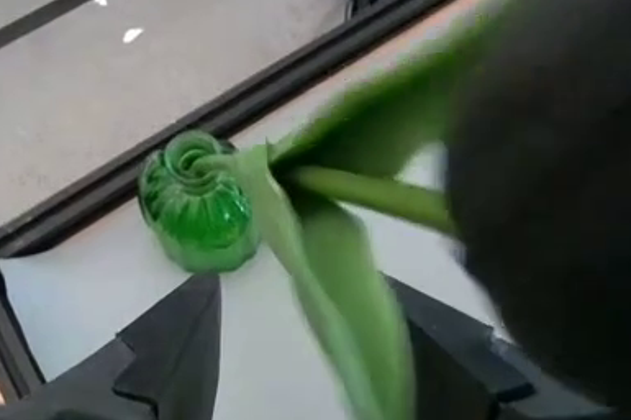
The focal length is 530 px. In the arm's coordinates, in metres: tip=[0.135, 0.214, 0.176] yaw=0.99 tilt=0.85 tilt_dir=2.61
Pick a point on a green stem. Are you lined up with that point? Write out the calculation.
Green stem: at (346, 191)
Spot straight below the gripper: (292, 301)
Offset right in the image: about 0.008 m
Offset up in the image: about 0.003 m
Image right, in the arm's axes = (cos(yaw), sin(yaw)) = (cos(0.99), sin(0.99)) = (0.549, 0.836)
Image up, in the arm's axes = (-sin(yaw), cos(yaw)) = (-0.836, 0.549)
Move = offset right * image right + offset up * image up = 0.008 * (0.549, 0.836) + 0.003 * (-0.836, 0.549) = (0.002, 0.008) m
New position = tip + move = (0.135, 0.214) + (0.002, 0.008) = (0.137, 0.222) m
Distance to move = sqrt(0.002^2 + 0.008^2) = 0.008 m
Lined up (within 0.02 m)? 0.008 < 0.02, so yes
